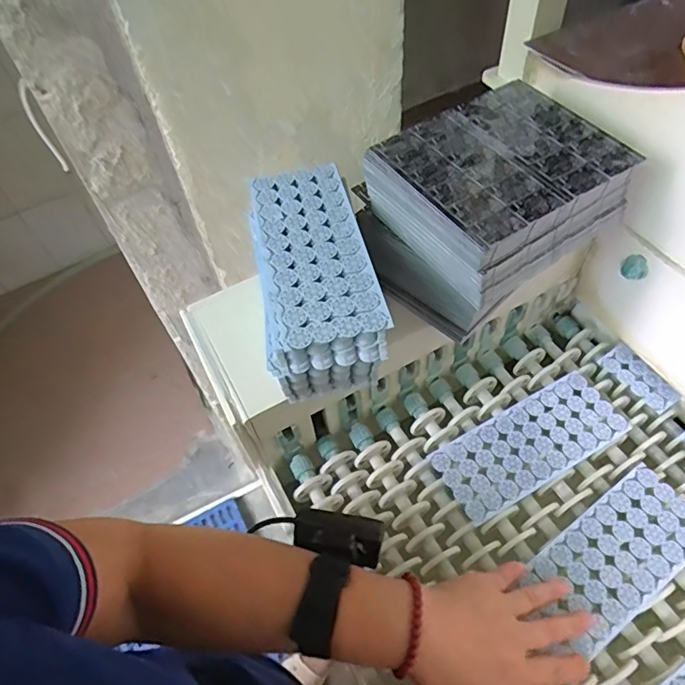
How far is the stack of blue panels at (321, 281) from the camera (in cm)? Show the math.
Endpoints: (294, 171), (339, 389)
True span ~ 19.8 cm
Span in pixels = sqrt((339 - 294)**2 + (389 - 171)**2) = 223 px
Focal length ~ 530 px
Distance from the camera = focal length * true span / span in pixels = 530 * 19.8 / 223 = 47.1 cm
